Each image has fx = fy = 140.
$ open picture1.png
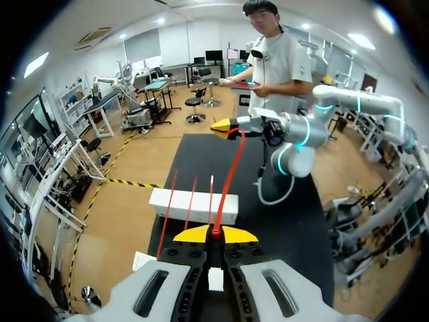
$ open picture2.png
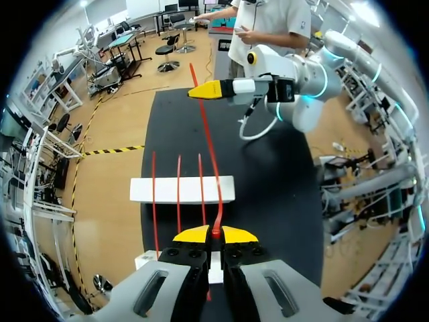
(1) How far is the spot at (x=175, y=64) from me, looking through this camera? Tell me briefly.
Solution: About 1.77m.
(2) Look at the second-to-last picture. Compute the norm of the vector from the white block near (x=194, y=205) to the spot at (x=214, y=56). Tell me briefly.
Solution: About 4.47m.
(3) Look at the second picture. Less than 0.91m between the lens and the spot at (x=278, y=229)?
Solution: yes
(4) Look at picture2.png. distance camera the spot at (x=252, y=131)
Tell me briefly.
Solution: About 0.54m from the camera.
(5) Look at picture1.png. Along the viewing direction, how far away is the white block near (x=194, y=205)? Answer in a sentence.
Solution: The depth is 0.40m.
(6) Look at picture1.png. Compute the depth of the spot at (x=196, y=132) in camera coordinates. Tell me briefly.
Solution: Around 2.19m.
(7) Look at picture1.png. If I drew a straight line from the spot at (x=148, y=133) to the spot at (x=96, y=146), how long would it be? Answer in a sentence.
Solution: The distance is about 0.96m.
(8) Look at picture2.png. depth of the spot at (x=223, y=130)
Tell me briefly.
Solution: Roughly 0.53m from the viewpoint.
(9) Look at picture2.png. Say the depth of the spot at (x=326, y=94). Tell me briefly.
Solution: 0.24m from the camera.
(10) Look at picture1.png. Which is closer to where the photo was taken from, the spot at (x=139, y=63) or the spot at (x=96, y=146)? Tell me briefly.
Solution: The spot at (x=96, y=146), it seems.
